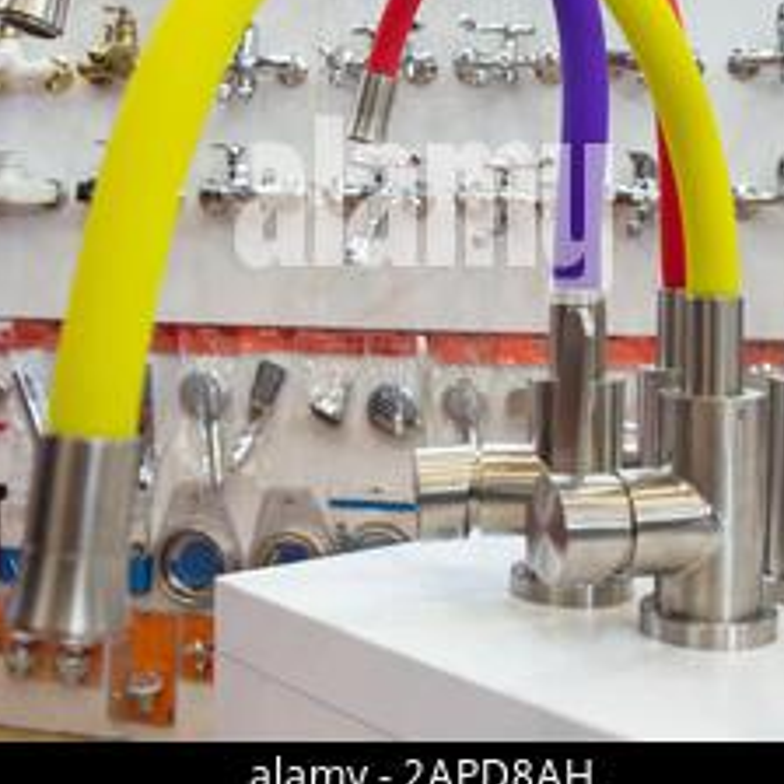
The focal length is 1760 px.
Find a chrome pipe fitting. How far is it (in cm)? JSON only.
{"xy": [78, 540], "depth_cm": 66.0}
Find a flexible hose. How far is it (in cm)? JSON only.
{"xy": [236, 1], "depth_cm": 67.3}
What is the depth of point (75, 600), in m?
0.658
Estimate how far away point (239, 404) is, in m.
2.080
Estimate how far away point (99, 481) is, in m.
0.662
